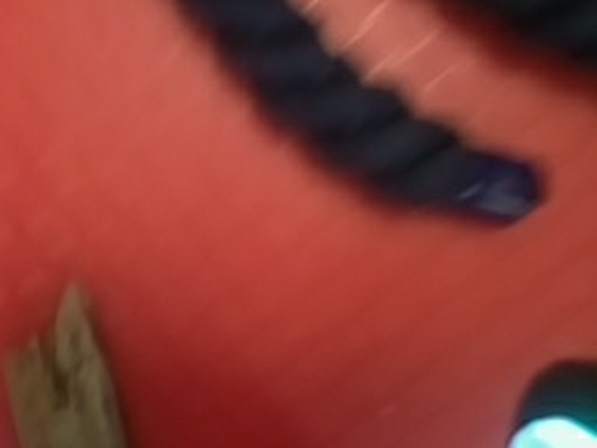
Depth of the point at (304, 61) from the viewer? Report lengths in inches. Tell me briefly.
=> About 5.0 inches.
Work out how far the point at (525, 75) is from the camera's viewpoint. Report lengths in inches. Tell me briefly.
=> 5.6 inches or so.
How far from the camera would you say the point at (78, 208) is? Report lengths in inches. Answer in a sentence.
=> The depth is 5.5 inches.
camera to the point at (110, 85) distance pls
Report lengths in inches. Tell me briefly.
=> Maybe 5.4 inches.
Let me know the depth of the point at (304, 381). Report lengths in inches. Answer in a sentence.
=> Its depth is about 5.7 inches.
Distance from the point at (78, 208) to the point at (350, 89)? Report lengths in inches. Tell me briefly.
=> Best guess: 2.1 inches.
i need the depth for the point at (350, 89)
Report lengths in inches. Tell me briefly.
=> Roughly 5.1 inches.
